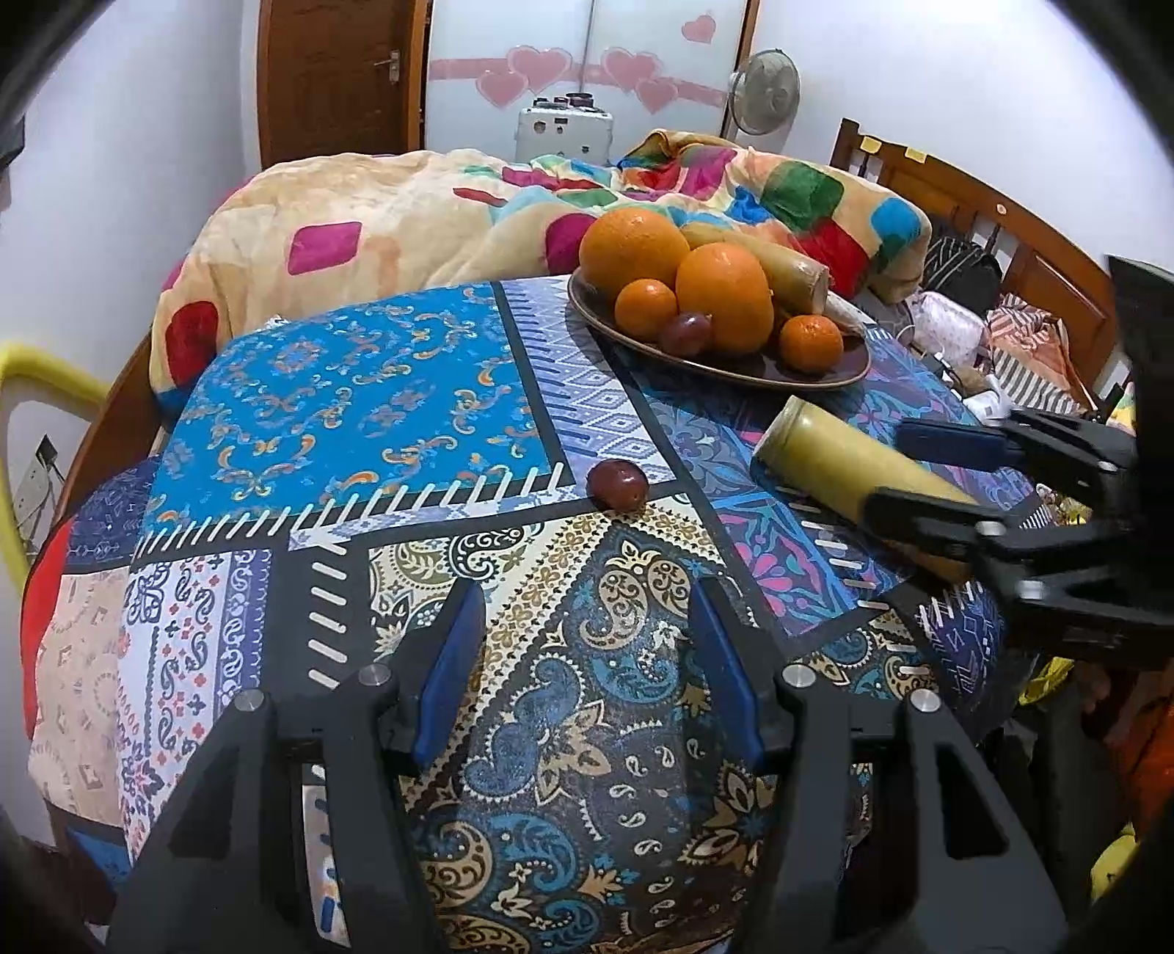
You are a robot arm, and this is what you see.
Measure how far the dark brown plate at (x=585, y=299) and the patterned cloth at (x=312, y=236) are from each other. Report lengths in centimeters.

41.0

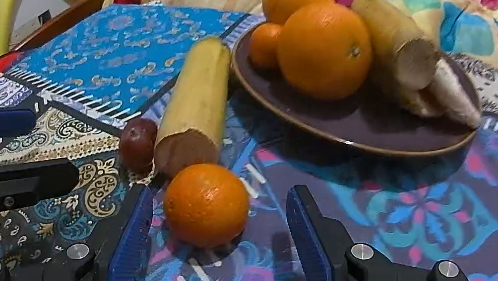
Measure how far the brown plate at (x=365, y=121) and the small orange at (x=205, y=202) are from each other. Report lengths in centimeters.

11.8

